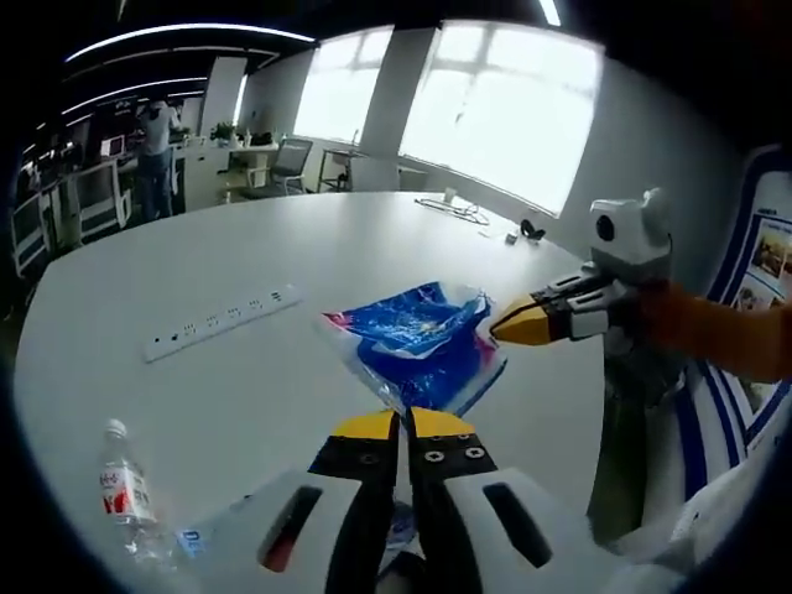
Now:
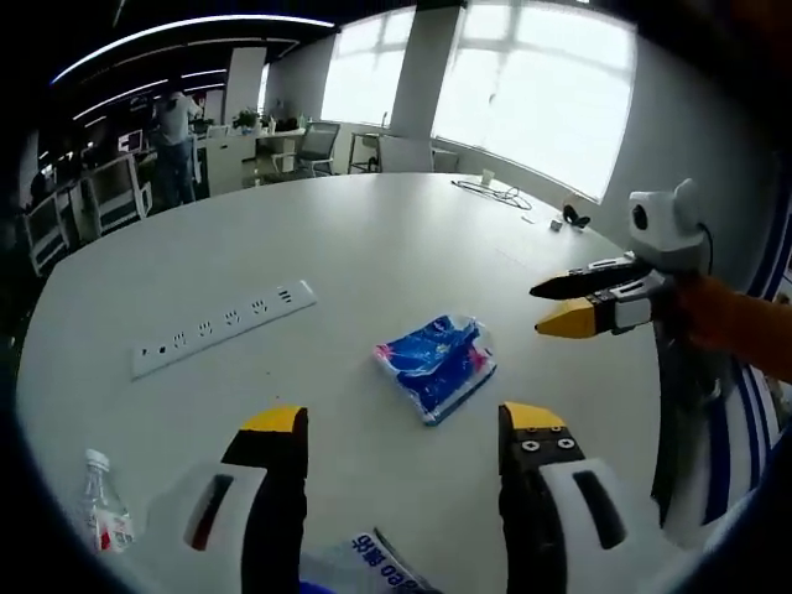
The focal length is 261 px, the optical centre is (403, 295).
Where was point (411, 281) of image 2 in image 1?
[378, 286]
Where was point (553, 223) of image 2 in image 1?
[509, 236]
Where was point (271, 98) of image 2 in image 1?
[247, 110]
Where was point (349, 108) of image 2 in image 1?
[320, 123]
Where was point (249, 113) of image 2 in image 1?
[226, 125]
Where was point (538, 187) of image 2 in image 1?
[498, 203]
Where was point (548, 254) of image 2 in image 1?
[504, 266]
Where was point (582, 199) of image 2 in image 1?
[539, 213]
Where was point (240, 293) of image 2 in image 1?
[238, 294]
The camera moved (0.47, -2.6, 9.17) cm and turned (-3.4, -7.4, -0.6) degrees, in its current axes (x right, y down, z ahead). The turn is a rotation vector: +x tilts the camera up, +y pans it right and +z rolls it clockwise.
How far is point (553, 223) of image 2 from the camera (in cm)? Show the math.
Same point in image 1: (509, 236)
Lens distortion: too large to triangulate
Depth ~ 94.4 cm
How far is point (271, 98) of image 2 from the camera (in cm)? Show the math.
Same point in image 1: (247, 110)
Lens distortion: too large to triangulate
Depth ~ 377.1 cm
